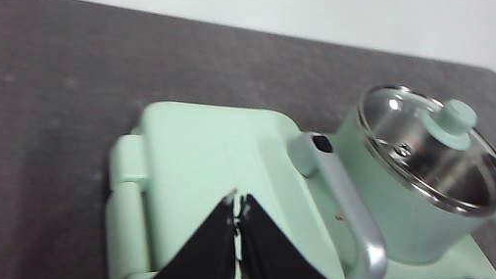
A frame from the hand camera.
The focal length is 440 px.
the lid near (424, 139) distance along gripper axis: 26 cm
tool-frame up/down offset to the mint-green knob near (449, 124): down by 9 cm
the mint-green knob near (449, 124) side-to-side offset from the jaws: right by 19 cm
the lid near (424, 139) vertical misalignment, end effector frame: down by 10 cm
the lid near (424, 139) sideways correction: right by 17 cm
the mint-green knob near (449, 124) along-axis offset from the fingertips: 26 cm
